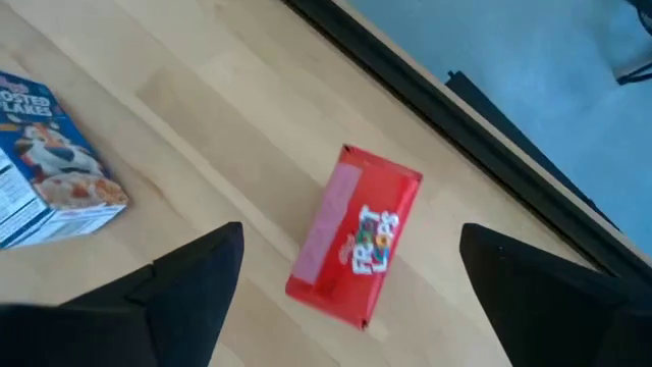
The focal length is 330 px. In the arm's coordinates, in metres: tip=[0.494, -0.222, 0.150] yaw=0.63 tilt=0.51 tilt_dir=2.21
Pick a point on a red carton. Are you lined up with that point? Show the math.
Red carton: pixel (336, 280)
Spot straight below the gripper: (349, 236)
Offset right in the picture ~ -0.006 m
Offset up in the picture ~ -0.019 m
Picture right, in the arm's axes = (cos(yaw), sin(yaw)) = (cos(0.63), sin(0.63)) = (0.808, 0.589)
Picture up, in the arm's axes = (-sin(yaw), cos(yaw)) = (-0.589, 0.808)
Move = offset right * picture right + offset up * picture up = -0.006 * (0.808, 0.589) + (-0.019) * (-0.589, 0.808) = (0.006, -0.019) m
Goal = tip + move = (0.494, -0.222) + (0.006, -0.019) = (0.500, -0.241) m
Length of the move = sqrt(0.006**2 + (-0.019)**2) = 0.01992 m
Lined up (within 0.02 m)? 0.01992 < 0.02, so yes
